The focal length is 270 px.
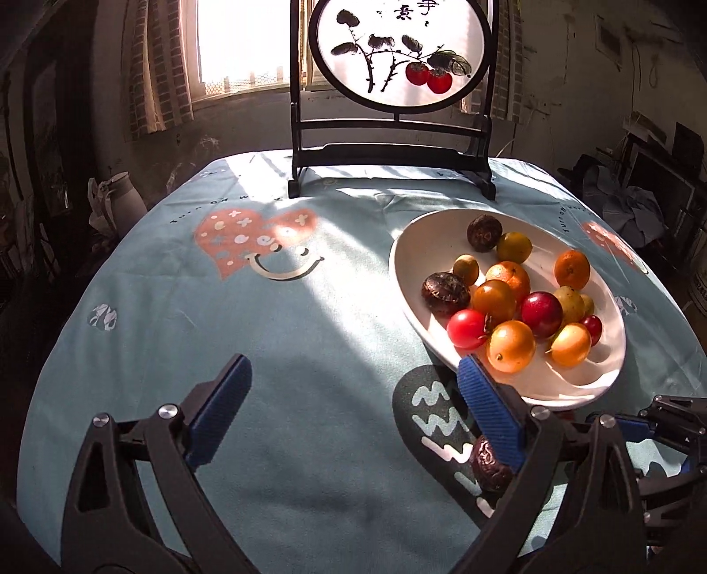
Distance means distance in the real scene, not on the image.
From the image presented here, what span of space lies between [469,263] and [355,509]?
0.212m

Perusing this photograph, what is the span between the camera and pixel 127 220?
25.33 inches

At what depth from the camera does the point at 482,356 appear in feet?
0.583

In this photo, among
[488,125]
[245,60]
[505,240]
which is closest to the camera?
[505,240]

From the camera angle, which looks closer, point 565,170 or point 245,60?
point 245,60

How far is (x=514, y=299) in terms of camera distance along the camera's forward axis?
184 millimetres

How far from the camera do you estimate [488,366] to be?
174 millimetres

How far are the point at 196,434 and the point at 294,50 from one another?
47.9 centimetres

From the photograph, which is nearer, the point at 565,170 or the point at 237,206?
the point at 237,206

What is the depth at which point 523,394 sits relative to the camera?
154 mm

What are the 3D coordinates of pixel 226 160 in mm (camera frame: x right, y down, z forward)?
(-306, -287, 558)

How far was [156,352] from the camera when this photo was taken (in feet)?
0.589

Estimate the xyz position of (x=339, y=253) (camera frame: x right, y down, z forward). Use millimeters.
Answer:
(-15, -28, 286)

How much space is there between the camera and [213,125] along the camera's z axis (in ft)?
2.832

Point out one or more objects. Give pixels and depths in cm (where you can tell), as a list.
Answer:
- white plate (413, 247): 26.0 cm
- white jug (117, 201)
- round painted screen (400, 53): 32.3 cm
- dark wrinkled fruit (489, 463): 11.5 cm

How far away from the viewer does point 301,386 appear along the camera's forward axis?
0.174m

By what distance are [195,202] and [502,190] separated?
21.62 inches

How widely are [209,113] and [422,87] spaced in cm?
91.0
